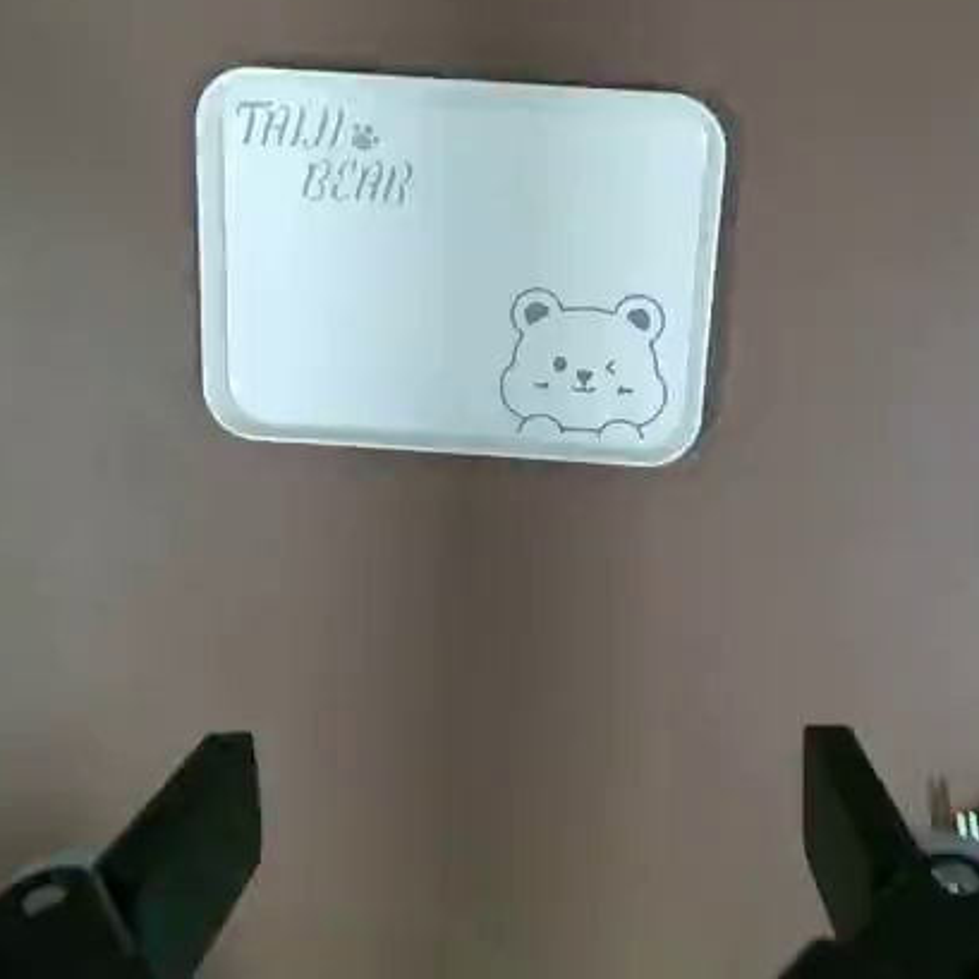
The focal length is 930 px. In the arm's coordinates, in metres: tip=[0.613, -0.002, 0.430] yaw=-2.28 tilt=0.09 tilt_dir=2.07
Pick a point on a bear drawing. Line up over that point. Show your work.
Bear drawing: at (582, 374)
Spot straight below the gripper: (600, 360)
Error right in the image ~ -0.011 m
Error up in the image ~ -0.009 m
Image right, in the arm's axes = (cos(yaw), sin(yaw)) = (cos(-2.28), sin(-2.28)) = (-0.651, -0.759)
Image up, in the arm's axes = (-sin(yaw), cos(yaw)) = (0.759, -0.651)
Move = error right * image right + error up * image up = -0.011 * (-0.651, -0.759) + (-0.009) * (0.759, -0.651) = (0.000, 0.014) m
New position = tip + move = (0.613, -0.002) + (0.000, 0.014) = (0.613, 0.012) m
Distance to move = sqrt(0.000**2 + 0.014**2) = 0.014 m
Already lined up (within 0.02 m)? 0.014 < 0.02, so yes
